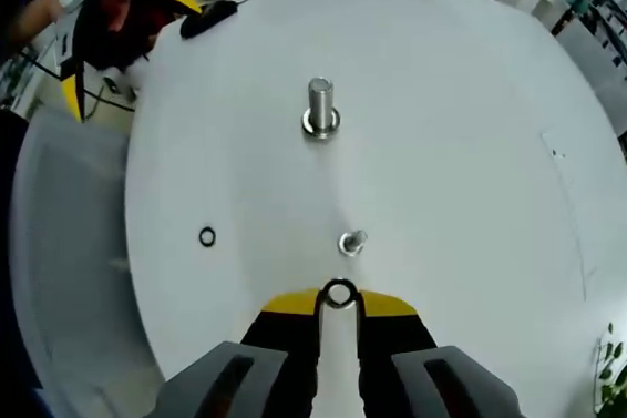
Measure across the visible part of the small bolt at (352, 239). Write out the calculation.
Physical size: about 2.4 cm
Opposite edges: (345, 255), (357, 229)
Size in pixels = sqrt((357 - 345)^2 + (255 - 229)^2) = 29 px
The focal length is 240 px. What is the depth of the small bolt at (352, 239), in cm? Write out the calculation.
Distance from the camera = focal length * physical size / size in pixels = 240 * 2.4 / 29 = 19.9 cm
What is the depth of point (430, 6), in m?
0.324
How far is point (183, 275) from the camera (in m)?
0.180
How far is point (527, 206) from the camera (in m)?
0.207
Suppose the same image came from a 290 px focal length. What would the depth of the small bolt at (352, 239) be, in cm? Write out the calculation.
Distance from the camera = focal length * physical size / size in pixels = 290 * 2.4 / 29 = 24.0 cm
